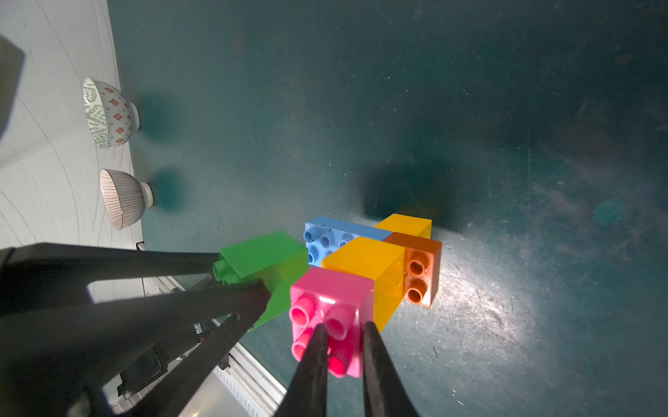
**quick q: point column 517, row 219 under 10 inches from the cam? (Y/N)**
Y.

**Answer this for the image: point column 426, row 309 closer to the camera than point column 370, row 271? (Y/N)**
N.

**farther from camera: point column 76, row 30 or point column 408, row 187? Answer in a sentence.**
In terms of distance to the camera, between point column 76, row 30 and point column 408, row 187 the larger belongs to point column 76, row 30.

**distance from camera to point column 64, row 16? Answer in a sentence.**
The range from the camera to point column 64, row 16 is 18.2 inches.

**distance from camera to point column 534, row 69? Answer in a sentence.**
Along the camera's viewing axis, point column 534, row 69 is 5.3 inches out.

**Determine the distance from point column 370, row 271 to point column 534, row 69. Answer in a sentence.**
distance from point column 370, row 271 to point column 534, row 69 is roughly 5.7 inches

